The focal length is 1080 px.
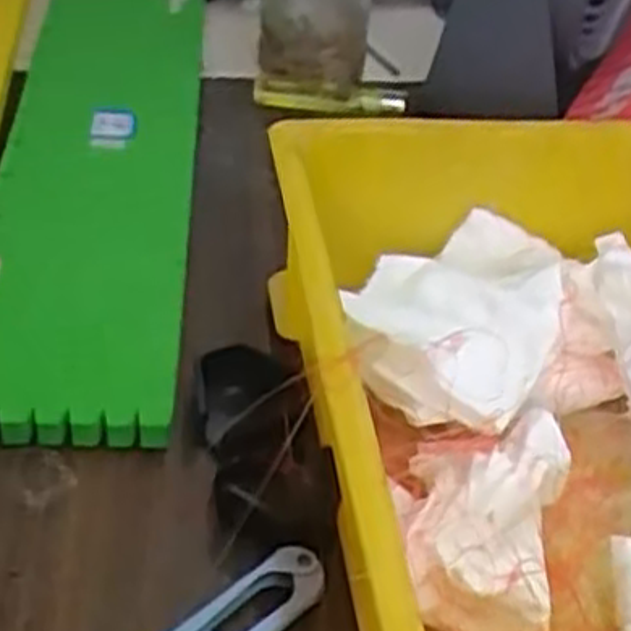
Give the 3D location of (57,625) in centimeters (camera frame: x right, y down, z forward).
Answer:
(-7.5, 9.0, 31.5)

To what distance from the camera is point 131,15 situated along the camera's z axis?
25.29 inches

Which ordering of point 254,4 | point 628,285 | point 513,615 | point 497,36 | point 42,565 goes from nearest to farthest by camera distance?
point 513,615 < point 42,565 < point 628,285 < point 497,36 < point 254,4

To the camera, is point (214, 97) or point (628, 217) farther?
point (214, 97)

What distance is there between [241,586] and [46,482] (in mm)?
78

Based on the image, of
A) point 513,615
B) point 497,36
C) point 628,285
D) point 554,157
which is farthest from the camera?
point 497,36

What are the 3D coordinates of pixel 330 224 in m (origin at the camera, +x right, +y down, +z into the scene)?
(0.006, -0.035, 0.416)

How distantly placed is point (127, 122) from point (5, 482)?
0.223 m

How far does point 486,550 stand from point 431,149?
168 millimetres

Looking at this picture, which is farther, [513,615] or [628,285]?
[628,285]

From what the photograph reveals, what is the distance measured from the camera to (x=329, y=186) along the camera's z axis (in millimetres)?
405

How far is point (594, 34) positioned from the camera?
0.507 metres

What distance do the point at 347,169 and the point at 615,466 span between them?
0.478ft

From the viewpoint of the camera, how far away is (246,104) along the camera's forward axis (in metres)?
0.580

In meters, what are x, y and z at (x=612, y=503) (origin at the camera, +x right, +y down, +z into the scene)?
(0.101, 0.064, 0.359)

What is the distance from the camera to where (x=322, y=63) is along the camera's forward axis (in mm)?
568

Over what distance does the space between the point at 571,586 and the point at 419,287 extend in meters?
0.116

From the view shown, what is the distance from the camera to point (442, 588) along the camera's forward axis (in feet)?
0.963

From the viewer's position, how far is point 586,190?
0.421m

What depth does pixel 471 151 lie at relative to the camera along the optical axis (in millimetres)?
407

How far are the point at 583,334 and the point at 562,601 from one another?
0.107 m

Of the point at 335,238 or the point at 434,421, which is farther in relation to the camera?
the point at 335,238

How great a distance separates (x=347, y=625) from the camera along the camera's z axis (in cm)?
31.0
